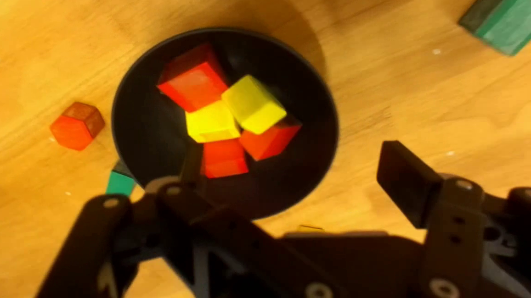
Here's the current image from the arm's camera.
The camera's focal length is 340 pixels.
**Question:** Teleop here, how wide is the paler yellow block so I can set the jaws? Give it in millimetres.
**Answer:** around 44 mm

**Question:** distance camera the paler yellow block
Give it in millimetres.
**Answer:** around 255 mm

